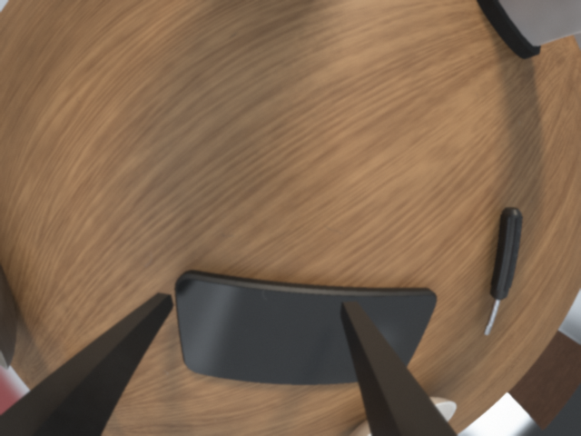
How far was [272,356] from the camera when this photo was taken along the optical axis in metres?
0.104

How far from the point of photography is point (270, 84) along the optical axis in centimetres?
8.9

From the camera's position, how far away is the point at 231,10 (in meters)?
0.079

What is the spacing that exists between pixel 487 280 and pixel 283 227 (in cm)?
15.7

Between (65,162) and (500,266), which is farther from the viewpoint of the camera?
(500,266)

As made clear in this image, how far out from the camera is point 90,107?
0.267ft

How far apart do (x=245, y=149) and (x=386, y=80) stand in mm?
78

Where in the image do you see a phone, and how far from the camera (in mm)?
(288, 327), 101 mm

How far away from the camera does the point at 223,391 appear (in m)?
0.118

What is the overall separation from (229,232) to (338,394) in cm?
13.8

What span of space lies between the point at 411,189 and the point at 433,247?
1.47 inches

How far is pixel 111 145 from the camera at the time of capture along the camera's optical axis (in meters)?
0.087

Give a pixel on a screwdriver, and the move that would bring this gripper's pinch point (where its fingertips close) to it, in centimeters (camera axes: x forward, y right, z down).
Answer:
[505,259], offset (1.3, 16.4, -1.0)

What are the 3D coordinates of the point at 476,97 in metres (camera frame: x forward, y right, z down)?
(0.095, 0.119, -0.077)

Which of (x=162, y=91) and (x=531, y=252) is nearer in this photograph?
(x=162, y=91)

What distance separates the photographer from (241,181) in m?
0.096

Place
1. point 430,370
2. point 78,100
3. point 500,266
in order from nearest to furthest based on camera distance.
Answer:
point 78,100 → point 500,266 → point 430,370

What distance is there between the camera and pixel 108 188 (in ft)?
0.299

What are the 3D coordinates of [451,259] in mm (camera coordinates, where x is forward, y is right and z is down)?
(112, 98, 25)
